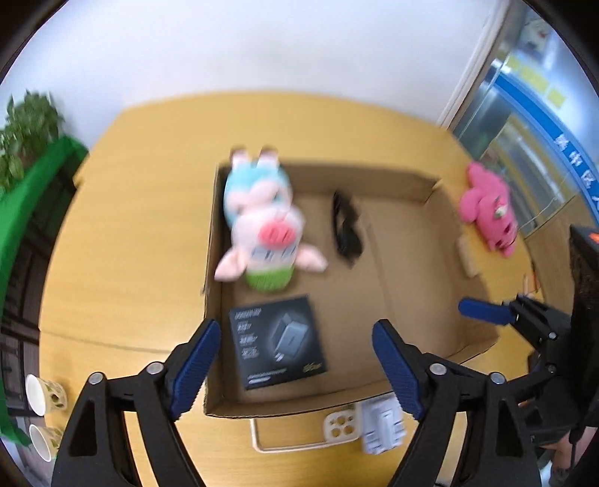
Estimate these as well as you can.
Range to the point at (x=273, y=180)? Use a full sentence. Measured from the camera, the point at (x=273, y=180) is 30.0cm away.
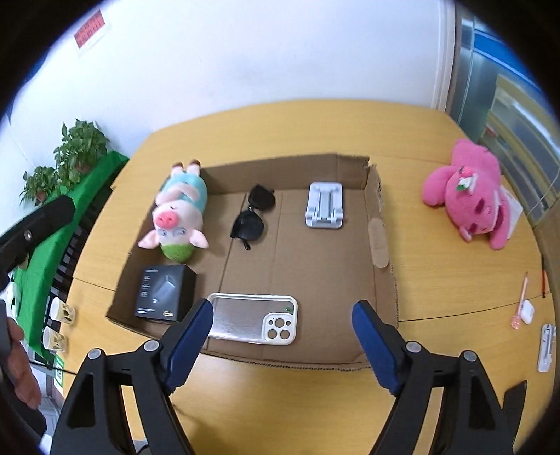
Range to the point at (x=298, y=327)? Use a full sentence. Measured from the camera, the point at (x=298, y=327) is 29.0cm away.
